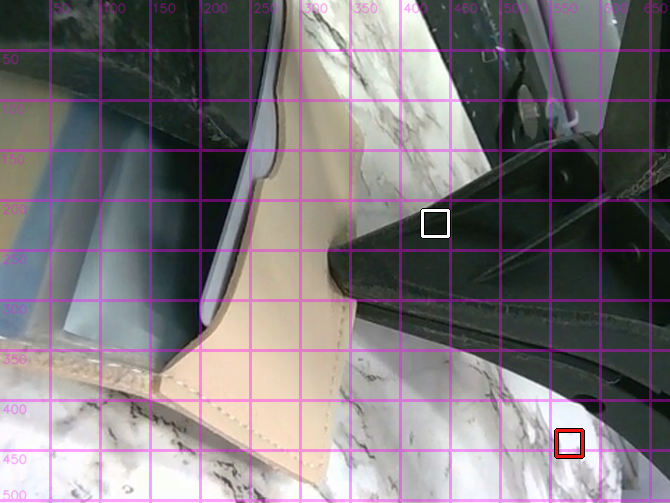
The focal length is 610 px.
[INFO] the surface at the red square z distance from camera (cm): 34.5
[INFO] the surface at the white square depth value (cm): 16.0
